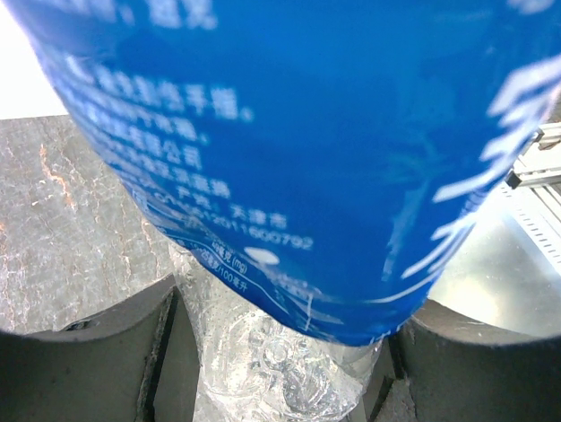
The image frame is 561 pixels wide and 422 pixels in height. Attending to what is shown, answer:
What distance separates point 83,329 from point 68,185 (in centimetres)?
61.6

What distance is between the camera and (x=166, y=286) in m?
0.099

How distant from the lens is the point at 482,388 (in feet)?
0.172

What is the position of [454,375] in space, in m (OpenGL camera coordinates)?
(0.030, -0.028, -0.060)

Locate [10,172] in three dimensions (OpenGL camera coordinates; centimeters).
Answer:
(-46.1, 6.5, -59.8)

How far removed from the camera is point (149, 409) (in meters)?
0.078

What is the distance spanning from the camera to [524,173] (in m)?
0.662

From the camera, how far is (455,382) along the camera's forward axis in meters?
0.060

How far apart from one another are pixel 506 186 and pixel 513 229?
10.7cm

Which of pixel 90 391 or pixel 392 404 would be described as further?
pixel 392 404

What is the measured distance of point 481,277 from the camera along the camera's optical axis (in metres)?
0.531

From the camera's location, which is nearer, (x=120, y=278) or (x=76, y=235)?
(x=120, y=278)

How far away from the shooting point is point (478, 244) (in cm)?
57.3

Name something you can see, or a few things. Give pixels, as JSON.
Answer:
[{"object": "blue label", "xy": [306, 132]}]

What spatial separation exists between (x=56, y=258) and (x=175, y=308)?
0.509 meters

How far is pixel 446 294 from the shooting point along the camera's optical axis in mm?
509

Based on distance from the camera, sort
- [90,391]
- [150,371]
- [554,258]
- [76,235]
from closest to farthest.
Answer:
[90,391] → [150,371] → [76,235] → [554,258]

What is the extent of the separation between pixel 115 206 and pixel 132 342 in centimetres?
55.5
